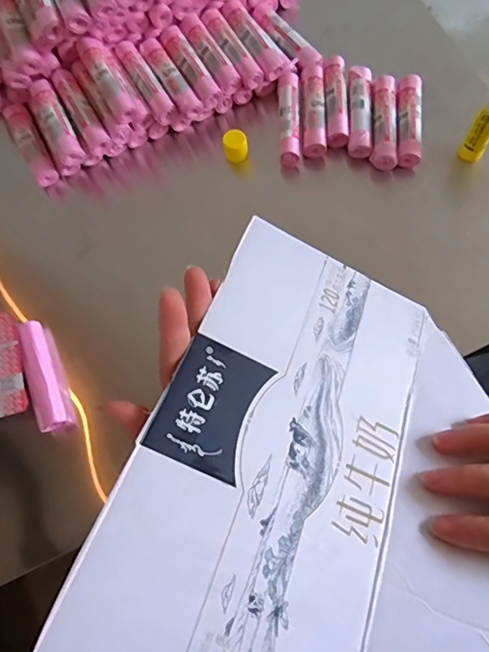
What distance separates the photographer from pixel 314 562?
9.83 inches

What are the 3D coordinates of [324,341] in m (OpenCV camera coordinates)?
(0.052, 0.010, 0.314)

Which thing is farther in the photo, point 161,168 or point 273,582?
point 161,168

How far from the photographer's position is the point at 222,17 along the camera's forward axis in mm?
663

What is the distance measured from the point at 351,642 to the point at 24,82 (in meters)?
0.697

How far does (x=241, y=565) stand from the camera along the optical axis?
0.240m

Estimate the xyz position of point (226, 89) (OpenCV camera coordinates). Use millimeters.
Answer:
(-23, -305, 639)

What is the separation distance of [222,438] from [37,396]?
1.163 ft

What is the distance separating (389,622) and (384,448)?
0.090 meters

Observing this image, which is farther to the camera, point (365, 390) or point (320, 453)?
point (365, 390)

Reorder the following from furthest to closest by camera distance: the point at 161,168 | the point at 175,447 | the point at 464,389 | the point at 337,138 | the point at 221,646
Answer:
the point at 161,168, the point at 337,138, the point at 464,389, the point at 175,447, the point at 221,646

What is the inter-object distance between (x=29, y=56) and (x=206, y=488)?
60.1 centimetres

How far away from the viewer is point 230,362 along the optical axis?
11.28 inches

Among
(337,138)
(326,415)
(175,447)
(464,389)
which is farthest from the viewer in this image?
(337,138)

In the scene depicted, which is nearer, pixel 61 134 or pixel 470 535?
pixel 470 535

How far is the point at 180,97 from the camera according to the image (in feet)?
2.057

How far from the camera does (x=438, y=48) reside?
715 mm

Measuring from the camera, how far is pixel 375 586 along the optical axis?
0.251m

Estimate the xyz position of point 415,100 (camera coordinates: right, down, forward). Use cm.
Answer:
(22.1, -29.0, 62.2)

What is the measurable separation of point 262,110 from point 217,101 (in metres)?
0.084

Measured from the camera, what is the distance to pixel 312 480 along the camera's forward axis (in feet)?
0.887

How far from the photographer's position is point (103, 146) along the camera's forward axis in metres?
0.629

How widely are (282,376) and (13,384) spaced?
1.229 feet
